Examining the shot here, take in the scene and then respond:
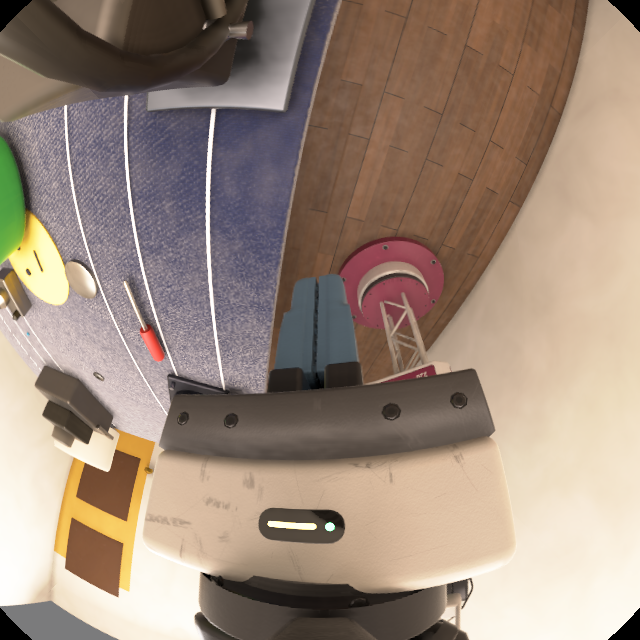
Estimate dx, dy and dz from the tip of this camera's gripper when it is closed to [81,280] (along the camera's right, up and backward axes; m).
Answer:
(-0.445, 0.066, -0.202)

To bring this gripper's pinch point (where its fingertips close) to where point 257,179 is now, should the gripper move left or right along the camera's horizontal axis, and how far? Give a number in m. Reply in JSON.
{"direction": "left", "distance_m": 0.073}

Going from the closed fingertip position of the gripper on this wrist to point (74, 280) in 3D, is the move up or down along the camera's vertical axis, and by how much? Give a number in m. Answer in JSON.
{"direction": "up", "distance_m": 0.068}

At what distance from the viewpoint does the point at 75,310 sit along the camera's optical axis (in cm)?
40.2

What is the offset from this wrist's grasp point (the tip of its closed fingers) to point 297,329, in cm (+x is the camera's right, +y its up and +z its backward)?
(-1.1, -1.1, 3.7)

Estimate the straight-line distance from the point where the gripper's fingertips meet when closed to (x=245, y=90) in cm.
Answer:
22.6

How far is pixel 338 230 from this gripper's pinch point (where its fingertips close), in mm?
1028

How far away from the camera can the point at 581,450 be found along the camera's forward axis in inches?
18.38

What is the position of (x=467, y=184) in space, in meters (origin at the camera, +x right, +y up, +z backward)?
(0.631, 0.580, -0.880)

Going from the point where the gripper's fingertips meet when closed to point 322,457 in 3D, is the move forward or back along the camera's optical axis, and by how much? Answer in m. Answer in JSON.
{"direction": "back", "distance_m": 0.076}

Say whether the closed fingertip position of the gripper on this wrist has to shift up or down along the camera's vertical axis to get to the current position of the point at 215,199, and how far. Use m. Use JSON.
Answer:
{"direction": "up", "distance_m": 0.137}

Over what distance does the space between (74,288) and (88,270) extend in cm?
8.0

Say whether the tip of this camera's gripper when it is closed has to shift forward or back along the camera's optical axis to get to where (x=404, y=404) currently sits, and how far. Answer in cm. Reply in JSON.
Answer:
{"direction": "back", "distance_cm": 7.1}

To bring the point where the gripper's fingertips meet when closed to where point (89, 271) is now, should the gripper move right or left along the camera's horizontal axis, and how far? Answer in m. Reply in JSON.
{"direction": "left", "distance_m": 0.412}

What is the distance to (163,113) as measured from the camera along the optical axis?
0.18 meters

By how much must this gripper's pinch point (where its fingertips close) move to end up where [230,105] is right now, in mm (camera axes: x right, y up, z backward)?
(-89, 201, -49)

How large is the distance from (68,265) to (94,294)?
8.0cm

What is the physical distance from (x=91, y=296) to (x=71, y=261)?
0.08 m

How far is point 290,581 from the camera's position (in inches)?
1.31

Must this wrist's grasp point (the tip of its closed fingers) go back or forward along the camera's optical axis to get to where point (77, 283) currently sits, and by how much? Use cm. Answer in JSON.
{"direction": "forward", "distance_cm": 20.7}
